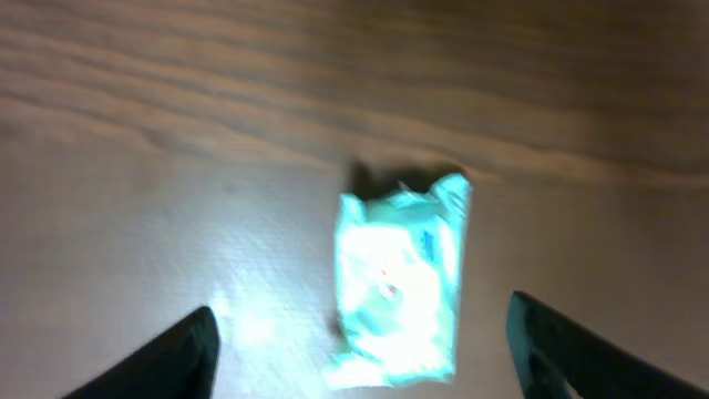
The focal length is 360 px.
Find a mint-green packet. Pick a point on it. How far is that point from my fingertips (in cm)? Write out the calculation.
Where the fingertips would meet: pixel (350, 330), depth: about 9.5 cm
Mint-green packet: pixel (400, 232), depth: about 18.8 cm
Ahead = object depth - fingertip depth = 18.8 - 9.5 = 9.3 cm
Right of the fingertips: about 2.6 cm
Down from the fingertips: about -1.7 cm
Straight-line distance = sqrt(ahead^2 + right^2 + down^2) = sqrt(9.3^2 + 2.6^2 + (-1.7)^2) = 9.8 cm
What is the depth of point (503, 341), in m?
0.243
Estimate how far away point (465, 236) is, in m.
0.225
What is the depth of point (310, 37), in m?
0.194
